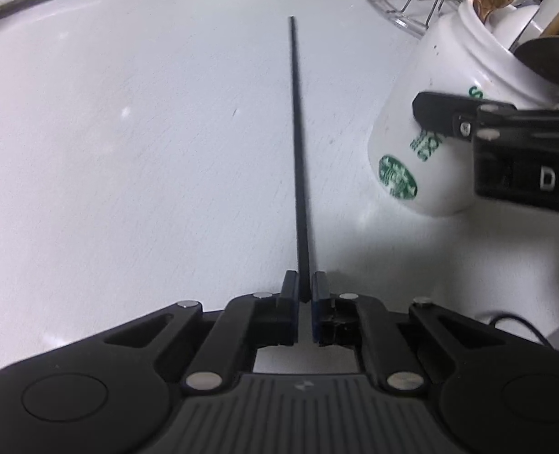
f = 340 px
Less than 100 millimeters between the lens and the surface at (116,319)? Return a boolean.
false
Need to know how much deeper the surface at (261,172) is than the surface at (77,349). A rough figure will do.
Approximately 143 millimeters.
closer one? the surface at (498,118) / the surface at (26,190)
The surface at (498,118) is closer.
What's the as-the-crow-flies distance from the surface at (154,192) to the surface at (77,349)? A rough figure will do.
~141 millimeters
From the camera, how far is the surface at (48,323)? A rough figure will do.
The camera is 159 millimeters from the surface at (48,323).
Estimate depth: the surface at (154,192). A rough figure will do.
Somewhere near 195 millimeters.
